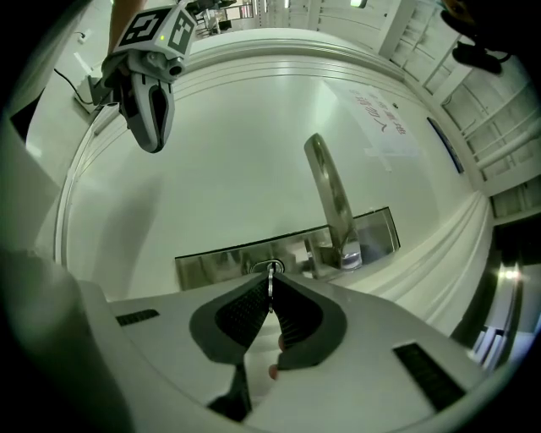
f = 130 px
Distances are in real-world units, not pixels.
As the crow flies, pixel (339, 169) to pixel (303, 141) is three inches.
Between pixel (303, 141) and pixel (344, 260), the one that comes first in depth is pixel (344, 260).
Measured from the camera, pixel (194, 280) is six inches away.
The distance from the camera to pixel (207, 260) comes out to six inches.
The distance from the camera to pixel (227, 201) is seven inches.
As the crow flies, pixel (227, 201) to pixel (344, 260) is six inches.
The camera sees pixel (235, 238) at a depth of six inches.
